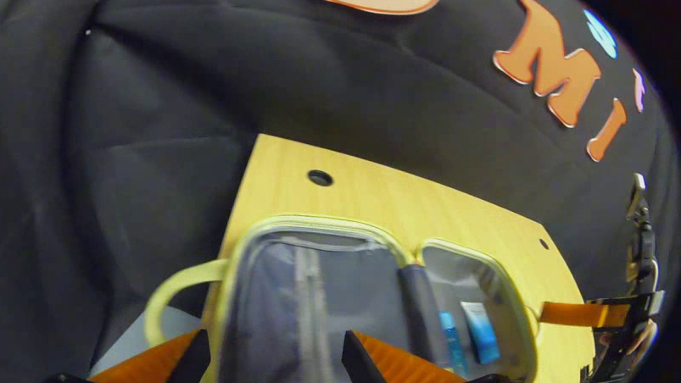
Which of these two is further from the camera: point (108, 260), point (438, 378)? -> point (108, 260)
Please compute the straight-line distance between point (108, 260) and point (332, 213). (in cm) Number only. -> 62.1
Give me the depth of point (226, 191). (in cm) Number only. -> 66.2
